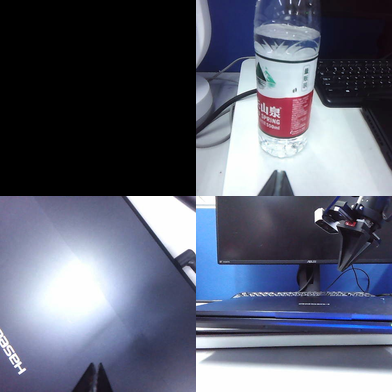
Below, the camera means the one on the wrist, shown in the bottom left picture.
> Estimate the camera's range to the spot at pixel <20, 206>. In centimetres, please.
18.1 cm
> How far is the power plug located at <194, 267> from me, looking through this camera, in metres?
0.161 m
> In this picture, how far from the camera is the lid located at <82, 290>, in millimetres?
165 mm
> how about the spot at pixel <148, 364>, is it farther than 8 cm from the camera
yes
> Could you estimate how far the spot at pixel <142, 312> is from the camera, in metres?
0.152 m
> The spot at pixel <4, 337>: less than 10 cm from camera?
no
